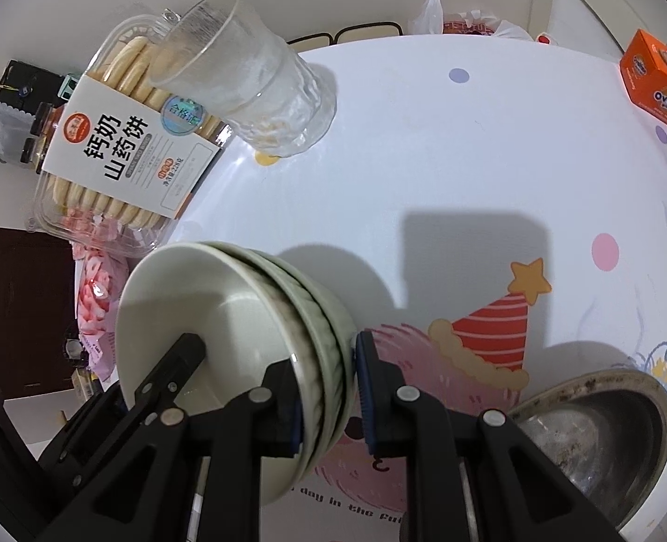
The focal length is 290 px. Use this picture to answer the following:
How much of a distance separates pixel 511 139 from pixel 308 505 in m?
0.323

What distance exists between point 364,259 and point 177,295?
0.112 m

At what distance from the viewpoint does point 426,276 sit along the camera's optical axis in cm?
16.5

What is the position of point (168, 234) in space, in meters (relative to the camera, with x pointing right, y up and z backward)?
(-0.166, 0.036, -0.255)

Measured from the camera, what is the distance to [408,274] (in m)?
0.169

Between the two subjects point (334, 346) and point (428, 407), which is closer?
point (428, 407)

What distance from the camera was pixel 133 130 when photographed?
0.541ft

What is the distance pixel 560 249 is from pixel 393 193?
0.371 feet

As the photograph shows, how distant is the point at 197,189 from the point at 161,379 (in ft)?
0.610

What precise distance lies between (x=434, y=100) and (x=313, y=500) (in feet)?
1.070

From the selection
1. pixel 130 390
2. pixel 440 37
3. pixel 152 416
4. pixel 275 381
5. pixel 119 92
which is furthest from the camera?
pixel 440 37

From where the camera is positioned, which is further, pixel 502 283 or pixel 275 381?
pixel 502 283

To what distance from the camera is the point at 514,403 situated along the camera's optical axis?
0.140m

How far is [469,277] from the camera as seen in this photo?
155 mm

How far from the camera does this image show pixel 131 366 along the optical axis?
0.116 metres

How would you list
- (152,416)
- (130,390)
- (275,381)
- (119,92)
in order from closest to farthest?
(152,416) → (275,381) → (130,390) → (119,92)

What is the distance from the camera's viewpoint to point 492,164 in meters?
0.150

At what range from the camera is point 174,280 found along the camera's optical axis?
0.125m

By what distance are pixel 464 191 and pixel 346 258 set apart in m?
0.086

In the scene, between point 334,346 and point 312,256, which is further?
point 312,256

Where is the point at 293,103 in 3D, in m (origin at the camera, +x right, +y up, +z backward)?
(-0.025, 0.106, -0.159)

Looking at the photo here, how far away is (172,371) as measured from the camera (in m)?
0.120

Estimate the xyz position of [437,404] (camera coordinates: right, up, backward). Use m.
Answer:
(0.030, -0.038, -0.072)
